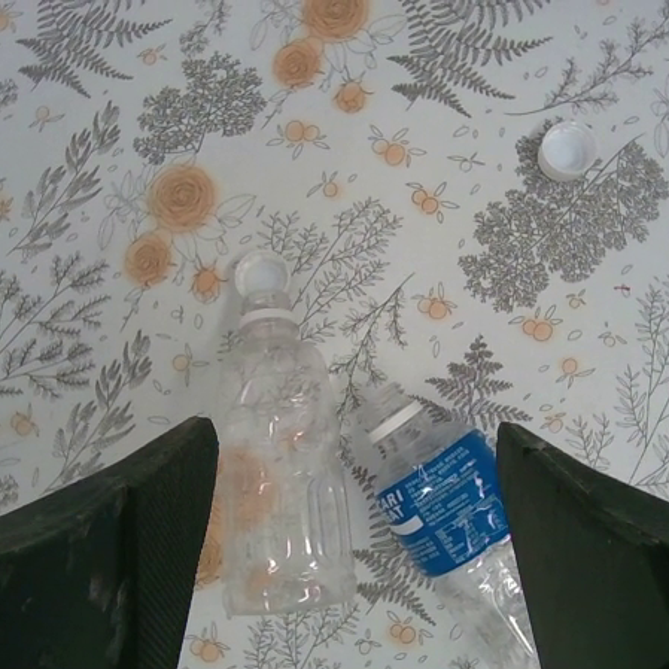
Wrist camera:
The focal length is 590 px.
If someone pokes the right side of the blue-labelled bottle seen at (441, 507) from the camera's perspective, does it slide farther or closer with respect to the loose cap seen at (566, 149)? farther
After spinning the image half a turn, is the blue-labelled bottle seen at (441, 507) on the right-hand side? no
